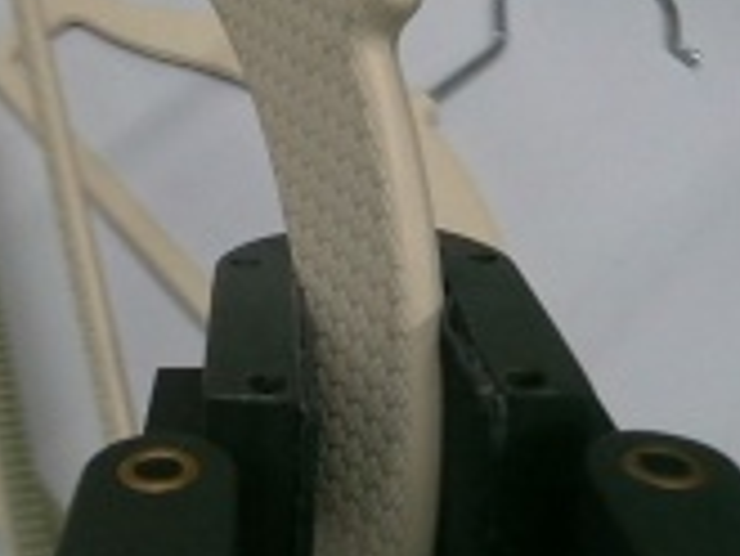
<question>Is the surface at (190, 141) nearer than 35 cm to the camera or not? Reply YES or NO.</question>
<answer>YES</answer>
<question>Is the surface at (361, 221) nearer than 5 cm to the camera or not? Reply YES or NO.</question>
<answer>NO</answer>
<question>Is the surface at (38, 513) nearer than 10 cm to the camera or not? Reply YES or NO.</question>
<answer>NO</answer>
